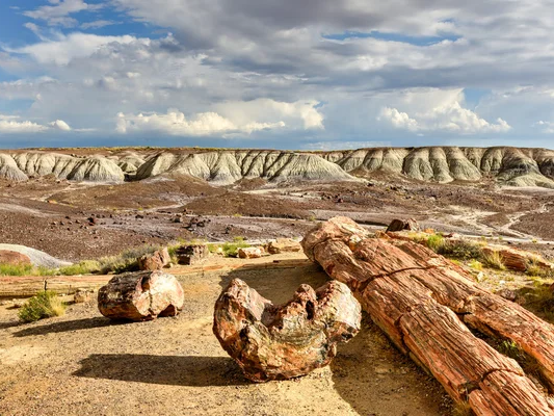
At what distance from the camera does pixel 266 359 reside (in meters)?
6.52

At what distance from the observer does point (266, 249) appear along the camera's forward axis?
59.8 ft

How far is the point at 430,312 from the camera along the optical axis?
7.39 meters

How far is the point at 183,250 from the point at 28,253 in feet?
38.4

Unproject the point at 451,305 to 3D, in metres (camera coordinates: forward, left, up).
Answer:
(8.04, -3.05, -1.70)

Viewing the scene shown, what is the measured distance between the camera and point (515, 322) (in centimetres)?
713

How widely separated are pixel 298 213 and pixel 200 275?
33.4m

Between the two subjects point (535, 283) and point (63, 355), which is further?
point (535, 283)

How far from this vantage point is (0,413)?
6.11m

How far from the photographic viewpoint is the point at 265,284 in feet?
41.9

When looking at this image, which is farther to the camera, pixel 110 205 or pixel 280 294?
pixel 110 205

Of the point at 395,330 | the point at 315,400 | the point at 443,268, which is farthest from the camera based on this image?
the point at 443,268

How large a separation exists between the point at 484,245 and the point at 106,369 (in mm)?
12157

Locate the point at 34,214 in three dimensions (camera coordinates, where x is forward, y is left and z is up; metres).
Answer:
(36.09, 19.57, -0.55)

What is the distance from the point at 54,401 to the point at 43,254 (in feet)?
67.4

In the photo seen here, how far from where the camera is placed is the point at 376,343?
8263mm

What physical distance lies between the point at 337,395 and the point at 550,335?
321cm

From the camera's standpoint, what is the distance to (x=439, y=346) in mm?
6686

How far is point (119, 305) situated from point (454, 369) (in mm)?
6791

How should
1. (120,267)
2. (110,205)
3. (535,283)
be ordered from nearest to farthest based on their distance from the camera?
1. (535,283)
2. (120,267)
3. (110,205)

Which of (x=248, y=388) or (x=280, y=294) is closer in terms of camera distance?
(x=248, y=388)

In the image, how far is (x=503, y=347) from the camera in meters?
6.97

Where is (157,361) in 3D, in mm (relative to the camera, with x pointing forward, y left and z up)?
(7822, 2077, -2663)
